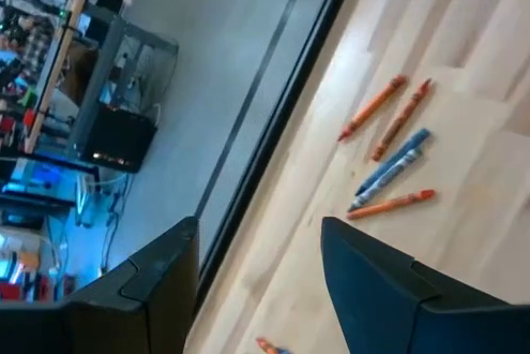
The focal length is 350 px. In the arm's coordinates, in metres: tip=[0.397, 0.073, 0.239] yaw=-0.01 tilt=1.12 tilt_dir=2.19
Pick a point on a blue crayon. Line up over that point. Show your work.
Blue crayon: pixel (419, 137)
Spot straight below the gripper: (508, 297)
Gap right in the picture ≈ -0.023 m
Gap up in the picture ≈ 0.143 m
Picture right, in the arm's axes = (cos(yaw), sin(yaw)) = (cos(-0.01), sin(-0.01)) = (1.000, -0.010)
Picture up, in the arm's axes = (-sin(yaw), cos(yaw)) = (0.010, 1.000)
Move = gap right · picture right + gap up · picture up = -0.023 · (1.000, -0.010) + 0.143 · (0.010, 1.000) = (-0.022, 0.143) m
Goal = tip + move = (0.397, 0.073) + (-0.022, 0.143) = (0.375, 0.216) m
Length of the move = √((-0.022)² + 0.143²) = 0.145 m
Lined up to begin with (within 0.02 m)? 0.145 ≥ 0.02, so no
